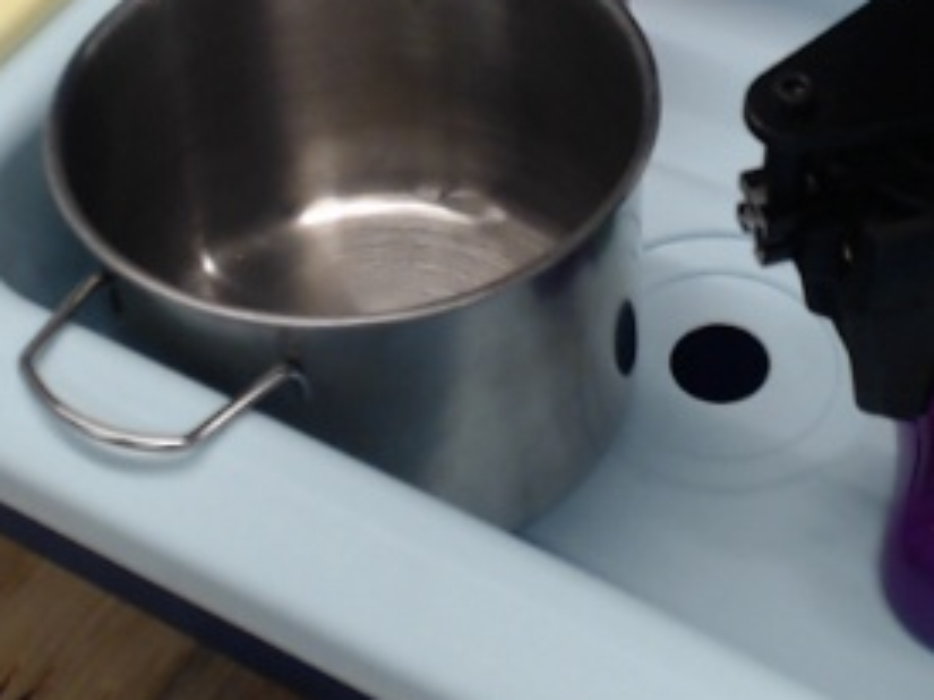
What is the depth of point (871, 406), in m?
0.304
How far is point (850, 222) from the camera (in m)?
0.275
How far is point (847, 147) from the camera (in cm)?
27.5
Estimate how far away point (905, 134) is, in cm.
26.4
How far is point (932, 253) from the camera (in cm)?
27.4
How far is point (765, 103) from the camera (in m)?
0.265
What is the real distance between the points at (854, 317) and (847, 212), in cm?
1.7
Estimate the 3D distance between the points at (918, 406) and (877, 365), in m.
0.018
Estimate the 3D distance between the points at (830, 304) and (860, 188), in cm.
4.8
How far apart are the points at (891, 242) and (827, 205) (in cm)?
1.1
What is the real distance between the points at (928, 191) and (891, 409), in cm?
4.1
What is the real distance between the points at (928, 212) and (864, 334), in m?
0.024
